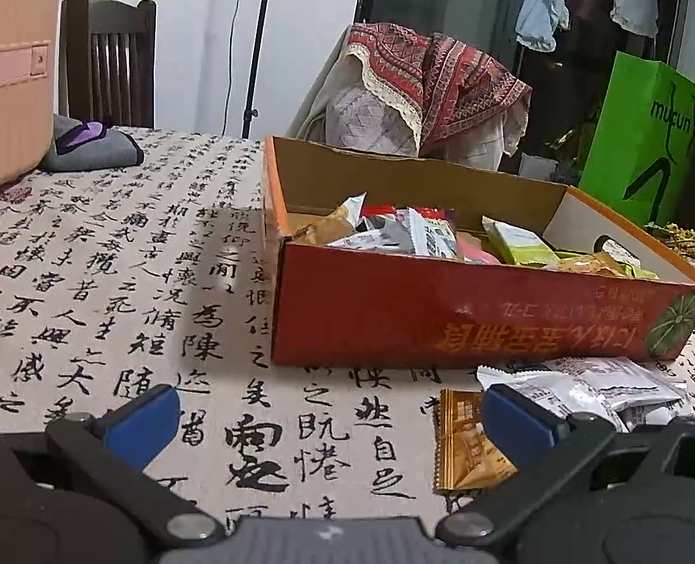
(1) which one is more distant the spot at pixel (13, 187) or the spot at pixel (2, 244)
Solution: I'd go with the spot at pixel (13, 187).
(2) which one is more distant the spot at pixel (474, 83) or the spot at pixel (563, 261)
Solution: I'd go with the spot at pixel (474, 83).
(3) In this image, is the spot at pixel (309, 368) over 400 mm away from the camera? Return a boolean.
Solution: false
